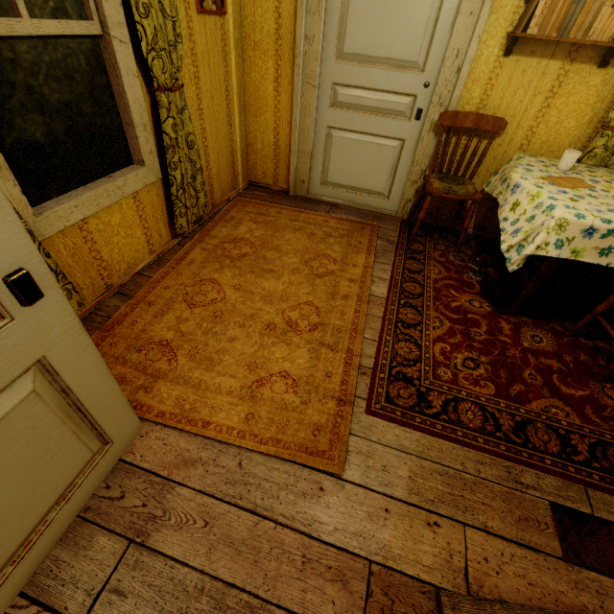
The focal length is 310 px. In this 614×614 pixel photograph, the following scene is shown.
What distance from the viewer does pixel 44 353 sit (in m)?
0.93

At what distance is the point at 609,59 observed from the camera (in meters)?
2.28

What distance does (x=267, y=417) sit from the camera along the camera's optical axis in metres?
1.63

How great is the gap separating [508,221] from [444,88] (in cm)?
143

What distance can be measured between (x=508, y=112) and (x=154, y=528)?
3805mm

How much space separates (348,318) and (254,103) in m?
2.60

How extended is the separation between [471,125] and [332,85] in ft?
4.44

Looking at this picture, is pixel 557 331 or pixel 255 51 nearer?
pixel 557 331

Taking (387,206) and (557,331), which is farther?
(387,206)

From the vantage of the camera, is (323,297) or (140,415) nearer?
(140,415)

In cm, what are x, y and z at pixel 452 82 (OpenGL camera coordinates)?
(126, 195, -266)

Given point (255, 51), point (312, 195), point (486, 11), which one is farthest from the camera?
point (312, 195)

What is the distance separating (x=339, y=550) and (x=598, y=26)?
353cm

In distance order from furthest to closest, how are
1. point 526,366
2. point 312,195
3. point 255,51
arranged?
point 312,195, point 255,51, point 526,366

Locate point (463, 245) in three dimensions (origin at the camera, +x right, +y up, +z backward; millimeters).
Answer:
(1627, 642, -3184)

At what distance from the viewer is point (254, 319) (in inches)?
84.4

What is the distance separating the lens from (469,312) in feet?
7.91

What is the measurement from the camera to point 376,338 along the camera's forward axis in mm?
2139

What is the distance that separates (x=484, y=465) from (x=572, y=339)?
141cm

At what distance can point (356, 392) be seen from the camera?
5.93ft

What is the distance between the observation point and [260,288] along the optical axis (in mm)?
2398

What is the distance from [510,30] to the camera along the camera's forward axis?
237cm

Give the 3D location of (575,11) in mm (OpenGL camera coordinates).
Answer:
(1803, 1990, -2064)
